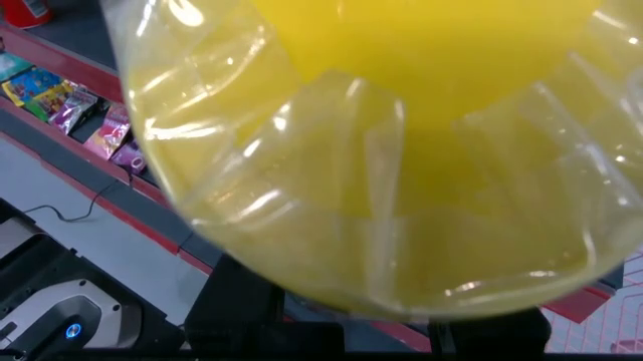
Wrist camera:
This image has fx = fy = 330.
Which of these is closer to the viewer: the spot at pixel x=186, y=297 or the spot at pixel x=139, y=185? Format: JSON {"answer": "spot at pixel x=139, y=185"}
What distance is the spot at pixel x=190, y=291 from the camera at, in centimeters? Format: JSON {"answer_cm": 119.2}
how far away is the spot at pixel x=57, y=169 from the spot at pixel x=167, y=281
Answer in centimeters. Format: JSON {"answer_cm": 73.6}
How far apart are the spot at pixel x=186, y=297 and the spot at pixel x=66, y=335 in real space, point to point, in centimeters? Format: JSON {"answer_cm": 86.8}
From where the camera stands, is the spot at pixel x=167, y=281 or the spot at pixel x=57, y=169 closer? Format: JSON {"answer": "spot at pixel x=167, y=281"}
Report the depth value at the spot at pixel x=66, y=335. Answer in centimeters. Format: JSON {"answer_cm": 37.3}
Calculate the distance from the spot at pixel x=152, y=277 to the spot at pixel x=190, y=291. Answer in centimeters. Format: JSON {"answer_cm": 16.9}
